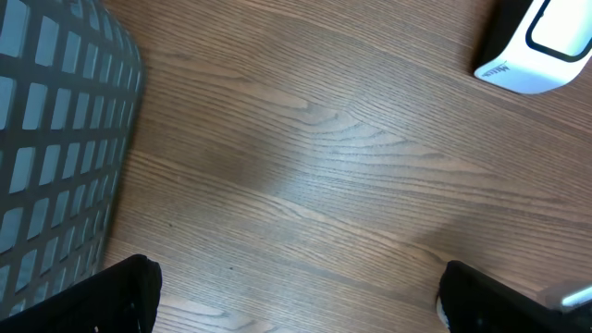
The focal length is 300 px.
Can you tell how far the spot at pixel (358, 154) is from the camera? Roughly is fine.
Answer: 37 cm
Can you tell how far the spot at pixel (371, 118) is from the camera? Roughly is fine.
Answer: 37 cm
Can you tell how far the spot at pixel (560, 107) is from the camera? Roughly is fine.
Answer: 39 cm
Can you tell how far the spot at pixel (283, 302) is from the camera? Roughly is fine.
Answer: 39 cm
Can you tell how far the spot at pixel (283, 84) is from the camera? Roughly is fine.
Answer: 36 cm
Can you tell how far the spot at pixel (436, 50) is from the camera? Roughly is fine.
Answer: 37 cm
